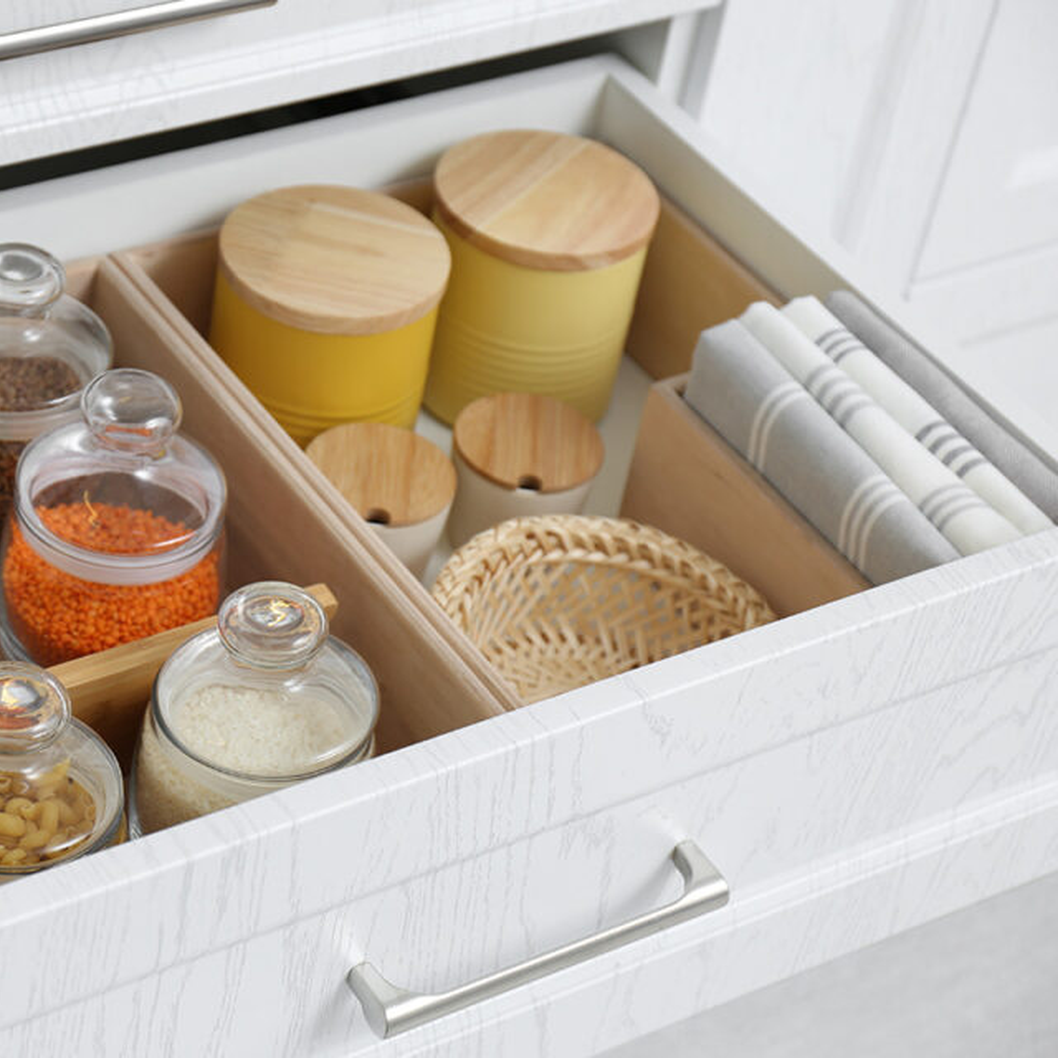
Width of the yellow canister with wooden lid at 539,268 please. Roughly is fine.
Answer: 0.1 meters.
